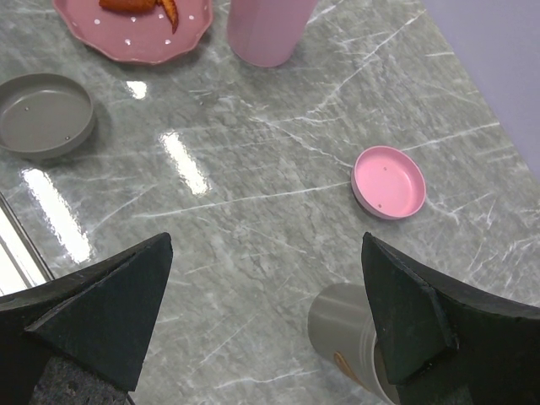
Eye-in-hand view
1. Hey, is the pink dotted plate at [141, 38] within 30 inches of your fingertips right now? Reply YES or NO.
YES
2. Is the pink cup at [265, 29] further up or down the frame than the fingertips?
The pink cup at [265, 29] is further up in the frame.
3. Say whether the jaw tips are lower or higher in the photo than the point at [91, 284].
In the photo, the jaw tips appear higher than the point at [91, 284].
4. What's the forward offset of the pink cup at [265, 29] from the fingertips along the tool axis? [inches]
Something like 13.5 inches.
